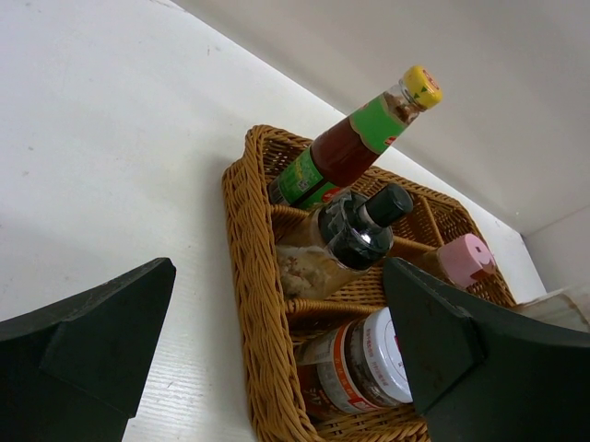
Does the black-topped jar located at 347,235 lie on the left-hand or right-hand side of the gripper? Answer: right
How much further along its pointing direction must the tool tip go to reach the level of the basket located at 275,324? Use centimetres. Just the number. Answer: 2.0
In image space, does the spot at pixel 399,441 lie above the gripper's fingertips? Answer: no
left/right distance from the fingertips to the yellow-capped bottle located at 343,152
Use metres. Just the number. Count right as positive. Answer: 0.050
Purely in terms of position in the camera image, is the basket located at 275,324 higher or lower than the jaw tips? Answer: lower
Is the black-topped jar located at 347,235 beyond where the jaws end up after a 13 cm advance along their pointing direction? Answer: no
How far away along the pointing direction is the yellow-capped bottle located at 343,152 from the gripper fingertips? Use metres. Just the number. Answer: 0.153
